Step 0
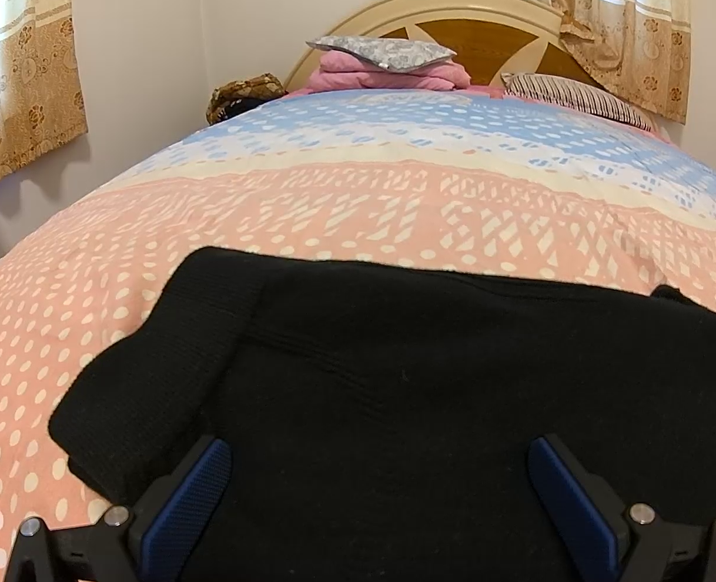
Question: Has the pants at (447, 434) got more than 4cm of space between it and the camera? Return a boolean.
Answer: true

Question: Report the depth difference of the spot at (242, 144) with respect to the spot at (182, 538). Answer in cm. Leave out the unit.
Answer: 44.7

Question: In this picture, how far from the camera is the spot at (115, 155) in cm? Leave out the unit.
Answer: 120.8

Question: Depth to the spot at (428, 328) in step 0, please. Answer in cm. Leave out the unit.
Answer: 12.8

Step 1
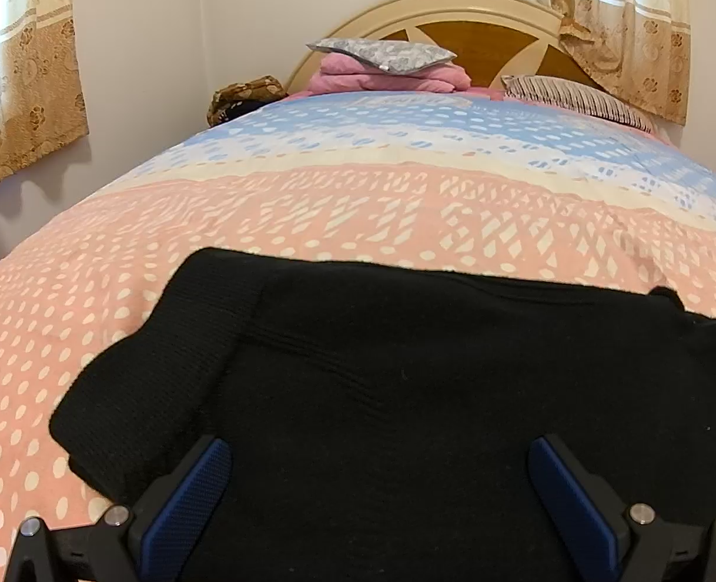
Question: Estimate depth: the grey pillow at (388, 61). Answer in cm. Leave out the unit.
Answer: 106.5

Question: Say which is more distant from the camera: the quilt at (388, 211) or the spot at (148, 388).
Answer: quilt at (388, 211)

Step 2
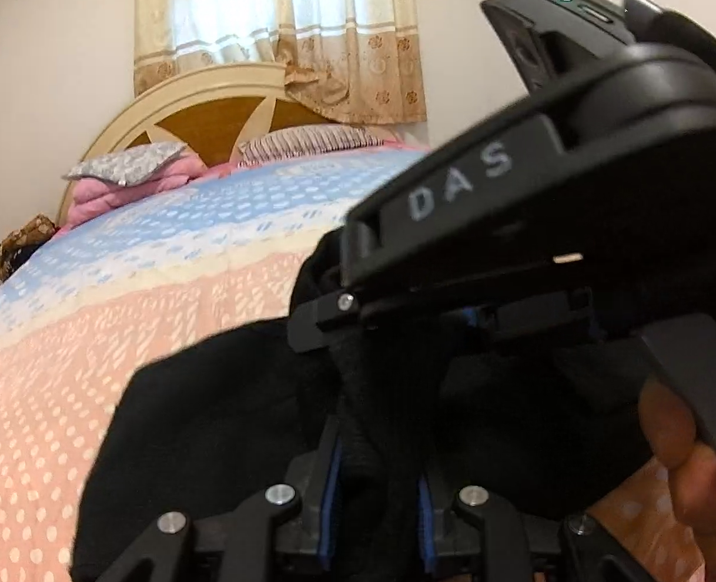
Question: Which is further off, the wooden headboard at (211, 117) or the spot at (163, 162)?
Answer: wooden headboard at (211, 117)

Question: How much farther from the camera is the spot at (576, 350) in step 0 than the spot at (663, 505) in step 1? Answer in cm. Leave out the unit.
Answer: 4.8

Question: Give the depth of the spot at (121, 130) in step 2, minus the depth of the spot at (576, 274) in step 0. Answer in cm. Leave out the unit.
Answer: 118.6

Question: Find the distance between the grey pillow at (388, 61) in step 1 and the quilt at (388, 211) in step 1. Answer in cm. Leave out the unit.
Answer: 108.9

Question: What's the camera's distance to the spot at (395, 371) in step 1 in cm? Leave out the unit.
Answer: 11.9

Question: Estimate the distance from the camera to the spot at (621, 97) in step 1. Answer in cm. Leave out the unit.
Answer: 118.9

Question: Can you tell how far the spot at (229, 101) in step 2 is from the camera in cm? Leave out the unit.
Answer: 152.3

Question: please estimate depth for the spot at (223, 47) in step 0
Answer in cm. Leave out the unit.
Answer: 156.4

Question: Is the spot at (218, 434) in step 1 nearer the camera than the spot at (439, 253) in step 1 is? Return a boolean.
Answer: true

